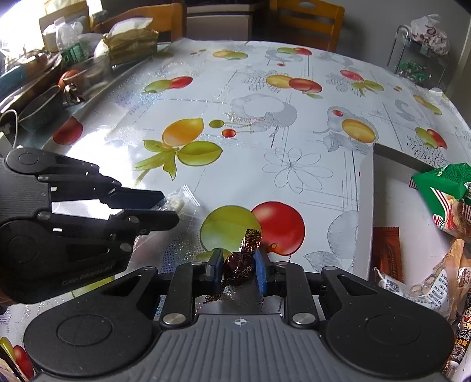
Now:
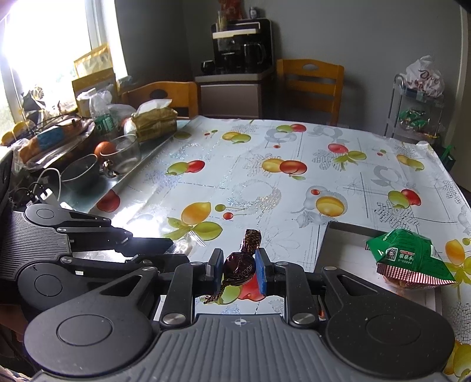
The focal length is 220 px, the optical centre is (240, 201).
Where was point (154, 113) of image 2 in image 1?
[131, 34]
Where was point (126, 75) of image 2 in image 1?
[100, 10]
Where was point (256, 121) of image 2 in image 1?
[252, 42]
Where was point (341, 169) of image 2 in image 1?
[360, 95]
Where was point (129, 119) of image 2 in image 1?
[101, 41]
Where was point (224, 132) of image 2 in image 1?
[215, 50]
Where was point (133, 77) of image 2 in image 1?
[109, 11]
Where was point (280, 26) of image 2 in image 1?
out of view
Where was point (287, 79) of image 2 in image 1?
[280, 14]
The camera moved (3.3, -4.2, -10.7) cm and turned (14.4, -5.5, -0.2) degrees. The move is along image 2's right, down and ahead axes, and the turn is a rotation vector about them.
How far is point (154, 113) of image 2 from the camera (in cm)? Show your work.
Match in image 1: (131, 34)
Lens distortion: too large to triangulate
Depth by eye: about 60.6 cm
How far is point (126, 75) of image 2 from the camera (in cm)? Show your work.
Match in image 1: (100, 10)
Lens distortion: too large to triangulate
Depth by eye: about 94.4 cm
